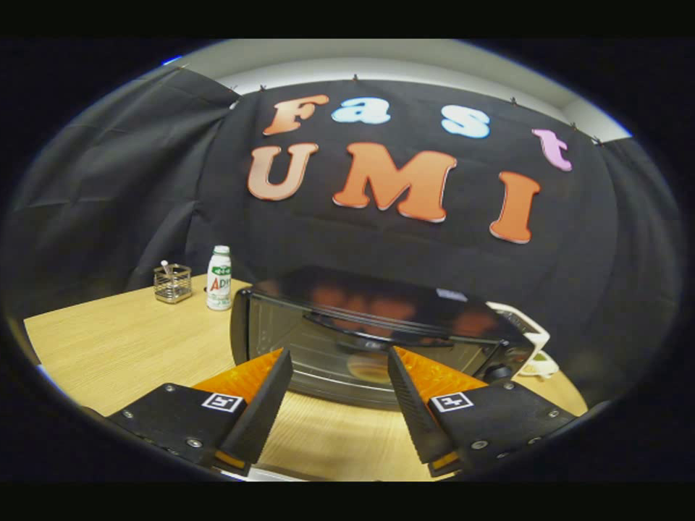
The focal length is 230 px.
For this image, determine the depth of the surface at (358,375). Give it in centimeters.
~25.9cm.
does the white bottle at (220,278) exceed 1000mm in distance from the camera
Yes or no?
No.
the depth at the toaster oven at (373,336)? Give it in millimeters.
~230mm.
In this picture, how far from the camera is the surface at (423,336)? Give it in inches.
~8.9in.
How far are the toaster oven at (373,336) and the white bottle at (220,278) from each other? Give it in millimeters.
~468mm.
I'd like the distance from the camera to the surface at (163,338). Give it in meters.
~0.333m.
